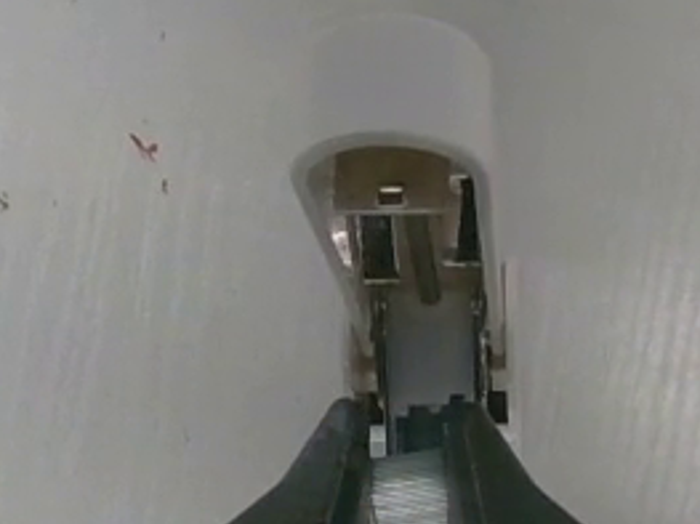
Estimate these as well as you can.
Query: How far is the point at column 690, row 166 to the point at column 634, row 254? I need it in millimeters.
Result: 17mm.
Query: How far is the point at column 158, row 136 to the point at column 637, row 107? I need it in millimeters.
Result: 82mm.
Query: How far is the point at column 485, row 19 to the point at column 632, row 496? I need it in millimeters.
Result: 85mm.
